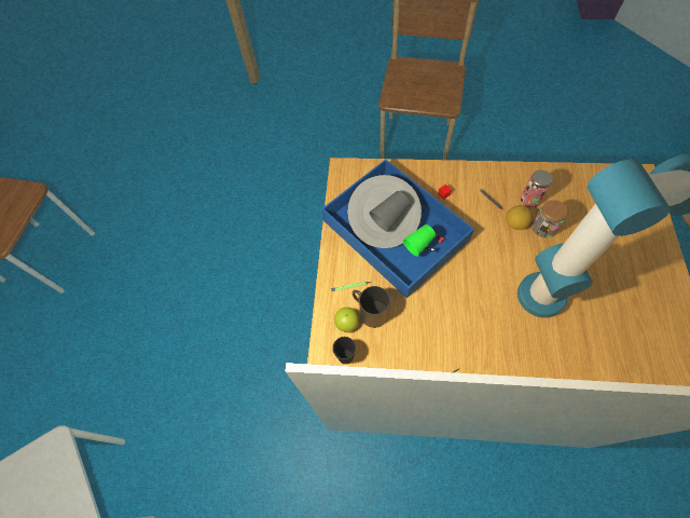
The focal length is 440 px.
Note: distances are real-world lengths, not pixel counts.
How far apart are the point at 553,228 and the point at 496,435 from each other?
0.927 meters

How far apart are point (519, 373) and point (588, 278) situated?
0.330 m

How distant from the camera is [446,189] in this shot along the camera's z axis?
5.031ft

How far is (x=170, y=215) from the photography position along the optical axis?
8.828 ft

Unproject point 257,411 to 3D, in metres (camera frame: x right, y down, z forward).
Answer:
(-0.424, 0.736, 2.132)

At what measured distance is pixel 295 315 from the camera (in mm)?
2348

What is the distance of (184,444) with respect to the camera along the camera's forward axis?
208.2 centimetres

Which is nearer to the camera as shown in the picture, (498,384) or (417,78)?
(498,384)

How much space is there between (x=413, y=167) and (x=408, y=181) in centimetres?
12.6

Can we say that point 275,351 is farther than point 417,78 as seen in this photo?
No

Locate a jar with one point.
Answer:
[536, 188]

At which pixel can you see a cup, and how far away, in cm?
(389,210), 138.4 cm

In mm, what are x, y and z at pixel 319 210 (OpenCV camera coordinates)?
(-152, -287, 2647)

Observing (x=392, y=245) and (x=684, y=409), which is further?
(x=392, y=245)

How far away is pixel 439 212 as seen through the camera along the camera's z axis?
1.492 metres

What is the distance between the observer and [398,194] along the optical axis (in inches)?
55.29

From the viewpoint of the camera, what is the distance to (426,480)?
1.957m

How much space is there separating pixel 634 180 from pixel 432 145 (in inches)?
80.94

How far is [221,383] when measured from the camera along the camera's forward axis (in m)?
2.203
